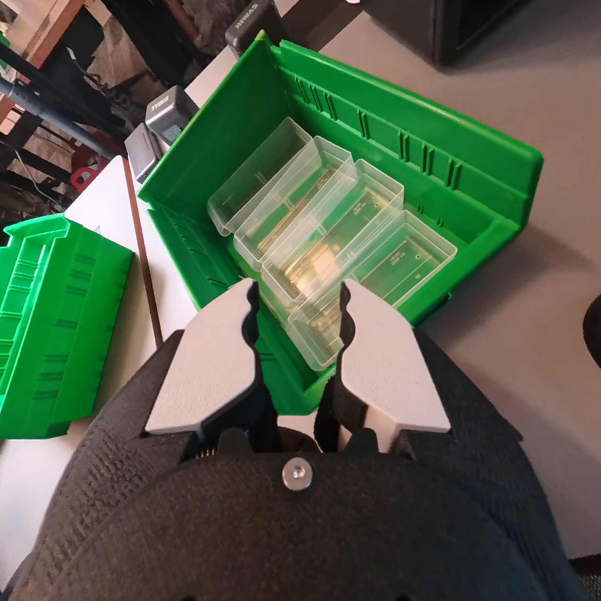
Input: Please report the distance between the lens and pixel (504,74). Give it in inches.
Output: Around 9.5 inches.
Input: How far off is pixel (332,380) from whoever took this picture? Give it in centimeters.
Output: Around 14.7 centimeters.
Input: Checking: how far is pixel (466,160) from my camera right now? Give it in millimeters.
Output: Close to 160 millimeters.
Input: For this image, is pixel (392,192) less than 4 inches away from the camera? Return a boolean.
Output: False
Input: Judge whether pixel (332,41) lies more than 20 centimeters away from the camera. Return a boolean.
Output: True
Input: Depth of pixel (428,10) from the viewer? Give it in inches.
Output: Approximately 9.1 inches.
